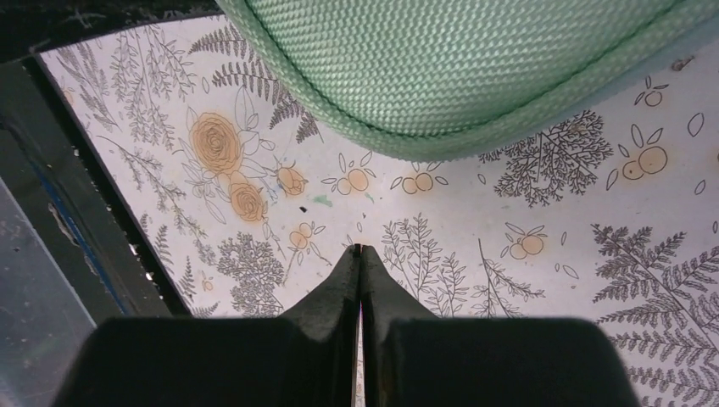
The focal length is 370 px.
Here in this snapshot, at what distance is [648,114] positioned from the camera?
0.471 ft

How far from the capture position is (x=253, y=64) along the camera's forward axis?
20.3 centimetres

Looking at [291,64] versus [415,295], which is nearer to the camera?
[291,64]

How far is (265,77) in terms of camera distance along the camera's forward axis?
0.202 meters

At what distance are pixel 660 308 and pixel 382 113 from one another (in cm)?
17.2

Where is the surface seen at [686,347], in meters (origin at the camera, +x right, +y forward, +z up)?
(0.150, 0.168, -0.065)

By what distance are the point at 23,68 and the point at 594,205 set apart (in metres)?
0.394

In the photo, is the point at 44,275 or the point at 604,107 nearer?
the point at 604,107

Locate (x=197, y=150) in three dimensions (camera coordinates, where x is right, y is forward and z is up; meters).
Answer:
(-0.108, 0.240, 0.038)

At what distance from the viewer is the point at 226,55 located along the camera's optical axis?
0.207 metres

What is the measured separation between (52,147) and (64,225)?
7.3 centimetres

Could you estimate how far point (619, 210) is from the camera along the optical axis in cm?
15.9

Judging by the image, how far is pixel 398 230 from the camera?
0.670 feet

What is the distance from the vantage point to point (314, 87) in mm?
87

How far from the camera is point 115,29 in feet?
0.290

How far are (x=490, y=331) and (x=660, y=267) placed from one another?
176mm
